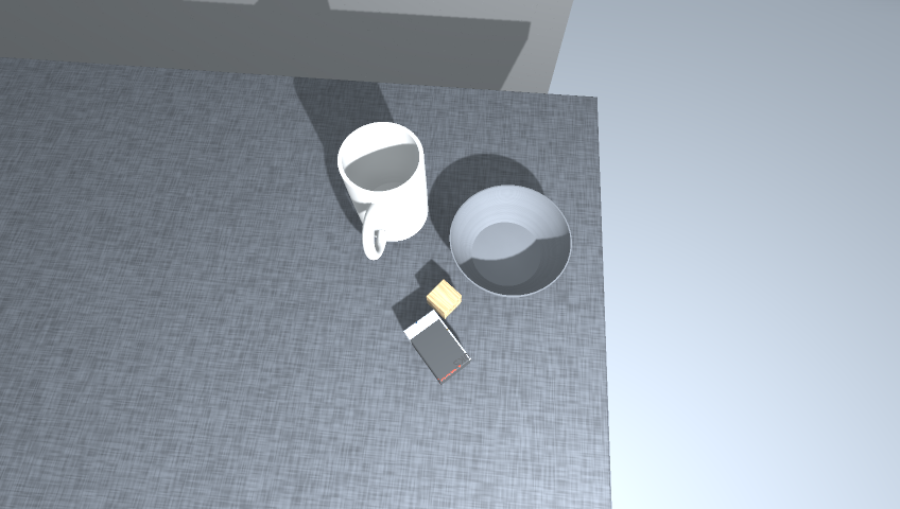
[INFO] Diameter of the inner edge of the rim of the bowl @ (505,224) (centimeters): 10.9 cm
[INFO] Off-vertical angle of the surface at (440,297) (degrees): 90 deg
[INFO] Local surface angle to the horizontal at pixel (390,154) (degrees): 90 deg
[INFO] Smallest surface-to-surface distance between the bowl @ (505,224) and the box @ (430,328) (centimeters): 4.0 cm
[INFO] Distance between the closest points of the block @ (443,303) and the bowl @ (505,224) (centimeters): 1.5 cm
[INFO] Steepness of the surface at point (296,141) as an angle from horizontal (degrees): 0 deg
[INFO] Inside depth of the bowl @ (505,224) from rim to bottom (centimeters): 3.7 cm
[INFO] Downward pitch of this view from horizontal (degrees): 68 deg
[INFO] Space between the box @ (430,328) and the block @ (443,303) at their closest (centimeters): 0.4 cm
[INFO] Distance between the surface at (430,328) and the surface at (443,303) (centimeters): 2.5 cm
